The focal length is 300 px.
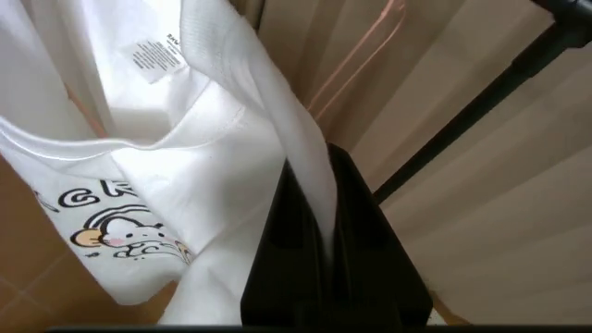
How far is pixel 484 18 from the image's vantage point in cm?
53.3

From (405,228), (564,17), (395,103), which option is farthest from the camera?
(405,228)

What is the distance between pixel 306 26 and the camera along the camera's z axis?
2.426 feet

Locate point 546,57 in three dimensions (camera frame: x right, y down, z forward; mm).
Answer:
(212, -91, 244)

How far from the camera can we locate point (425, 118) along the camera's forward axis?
0.745m

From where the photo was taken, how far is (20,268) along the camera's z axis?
0.984 m

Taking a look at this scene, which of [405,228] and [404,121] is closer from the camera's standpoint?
[404,121]

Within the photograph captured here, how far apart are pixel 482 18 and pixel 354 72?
0.303 metres

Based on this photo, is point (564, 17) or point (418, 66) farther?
point (418, 66)

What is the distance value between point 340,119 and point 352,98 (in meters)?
0.093

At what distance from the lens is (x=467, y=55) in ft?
1.946

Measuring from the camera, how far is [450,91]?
66.1cm

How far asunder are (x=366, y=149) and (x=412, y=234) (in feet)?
1.310

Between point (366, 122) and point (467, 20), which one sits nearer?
point (467, 20)

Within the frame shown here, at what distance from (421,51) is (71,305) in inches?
50.47

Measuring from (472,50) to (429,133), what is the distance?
9.27 inches

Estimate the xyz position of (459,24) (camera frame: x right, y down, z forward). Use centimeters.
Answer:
(32.0, -27.4, 56.5)

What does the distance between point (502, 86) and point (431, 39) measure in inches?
15.48

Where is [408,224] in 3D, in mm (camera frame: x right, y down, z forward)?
(416, 208, 1072)

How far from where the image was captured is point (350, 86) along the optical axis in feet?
2.650

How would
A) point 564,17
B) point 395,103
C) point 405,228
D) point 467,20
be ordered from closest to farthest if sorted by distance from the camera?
1. point 564,17
2. point 467,20
3. point 395,103
4. point 405,228

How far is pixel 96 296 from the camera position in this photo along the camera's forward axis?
1.007 meters

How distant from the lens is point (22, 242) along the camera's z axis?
102.3 cm
